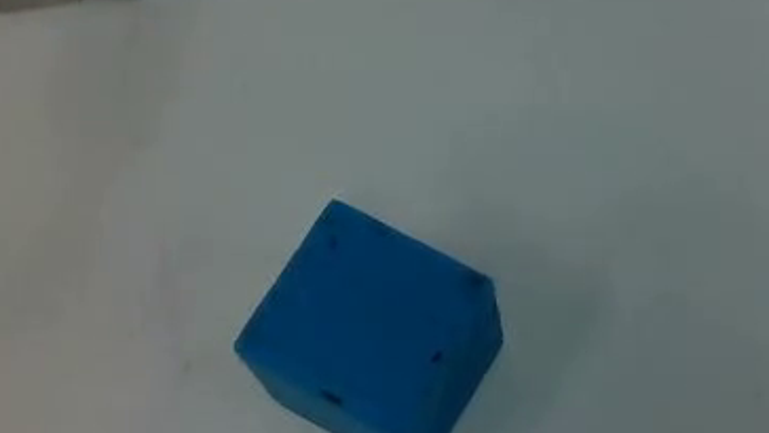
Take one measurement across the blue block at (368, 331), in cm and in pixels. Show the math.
Real size ≈ 6.3 cm
Edge pixels: (277, 281), (474, 390)
Size in the image = √((474 − 277)² + (390 − 281)²) = 225 px
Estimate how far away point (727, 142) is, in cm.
39.4
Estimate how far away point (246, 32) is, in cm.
41.7
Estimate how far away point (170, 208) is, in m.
0.397
